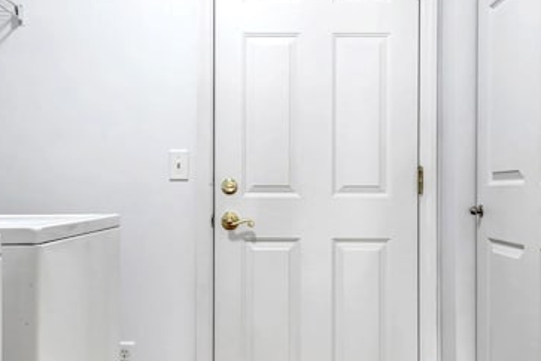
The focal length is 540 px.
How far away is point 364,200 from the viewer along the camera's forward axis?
6.76 ft

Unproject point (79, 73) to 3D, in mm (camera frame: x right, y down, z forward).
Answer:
(-730, -407, 2081)

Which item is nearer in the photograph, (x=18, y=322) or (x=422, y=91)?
(x=18, y=322)

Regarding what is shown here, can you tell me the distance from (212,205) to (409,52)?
941mm

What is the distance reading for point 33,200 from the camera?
6.79 feet

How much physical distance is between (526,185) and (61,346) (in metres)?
1.26

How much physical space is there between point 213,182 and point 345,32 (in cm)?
76

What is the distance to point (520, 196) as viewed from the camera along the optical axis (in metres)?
1.54

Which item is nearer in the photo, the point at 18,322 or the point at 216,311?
the point at 18,322

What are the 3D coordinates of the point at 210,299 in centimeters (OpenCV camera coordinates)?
(-23, 45, 204)

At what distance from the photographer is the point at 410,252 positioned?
81.0 inches

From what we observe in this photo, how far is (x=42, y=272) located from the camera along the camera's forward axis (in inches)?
43.3

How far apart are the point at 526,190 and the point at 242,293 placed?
41.9 inches

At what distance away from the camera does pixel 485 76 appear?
180cm

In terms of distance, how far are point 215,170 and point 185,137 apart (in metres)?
0.17

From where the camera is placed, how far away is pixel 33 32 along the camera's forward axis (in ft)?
6.83

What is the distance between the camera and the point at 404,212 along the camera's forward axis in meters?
2.06

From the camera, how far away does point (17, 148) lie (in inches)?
81.9

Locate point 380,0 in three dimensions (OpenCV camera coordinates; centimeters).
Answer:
(42, -68, 207)

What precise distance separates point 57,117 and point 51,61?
0.21m

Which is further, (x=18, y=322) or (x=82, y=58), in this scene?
(x=82, y=58)
